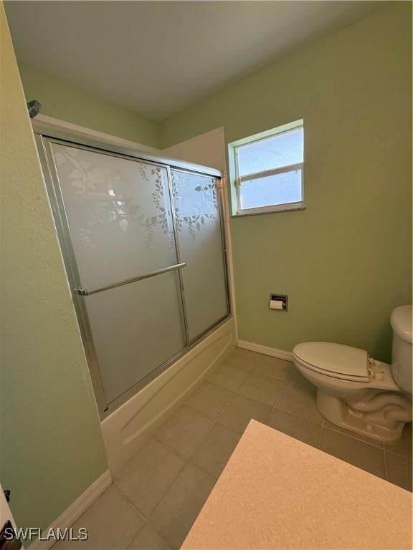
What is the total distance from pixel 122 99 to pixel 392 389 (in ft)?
8.96

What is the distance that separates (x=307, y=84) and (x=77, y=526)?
2.77m

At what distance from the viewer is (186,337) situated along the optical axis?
1.67 metres

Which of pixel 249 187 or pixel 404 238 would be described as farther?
pixel 249 187

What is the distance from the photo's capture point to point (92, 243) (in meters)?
1.07

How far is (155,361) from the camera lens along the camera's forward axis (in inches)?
56.2

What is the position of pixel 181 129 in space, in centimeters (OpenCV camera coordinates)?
(-23, -138, 204)

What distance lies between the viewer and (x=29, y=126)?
79cm

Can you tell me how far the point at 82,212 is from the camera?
3.36 feet

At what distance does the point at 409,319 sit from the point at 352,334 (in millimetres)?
545

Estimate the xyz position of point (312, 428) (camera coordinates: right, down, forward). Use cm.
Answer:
(66, 96, 134)

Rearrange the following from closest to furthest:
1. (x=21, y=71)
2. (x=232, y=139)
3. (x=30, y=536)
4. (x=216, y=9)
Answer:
(x=30, y=536), (x=216, y=9), (x=21, y=71), (x=232, y=139)

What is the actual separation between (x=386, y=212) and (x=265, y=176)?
890 millimetres

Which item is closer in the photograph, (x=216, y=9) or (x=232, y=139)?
(x=216, y=9)

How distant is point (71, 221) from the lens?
0.99 m

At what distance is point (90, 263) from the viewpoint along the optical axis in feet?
3.51

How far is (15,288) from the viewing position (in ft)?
2.54

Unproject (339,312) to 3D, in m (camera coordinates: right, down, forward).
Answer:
(1.03, 0.29, 1.67)

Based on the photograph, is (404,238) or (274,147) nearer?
(404,238)

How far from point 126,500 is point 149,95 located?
2.65 metres

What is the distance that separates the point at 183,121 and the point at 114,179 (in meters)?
1.29

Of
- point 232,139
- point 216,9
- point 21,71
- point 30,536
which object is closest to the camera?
point 30,536

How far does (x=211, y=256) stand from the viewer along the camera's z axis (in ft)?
6.22
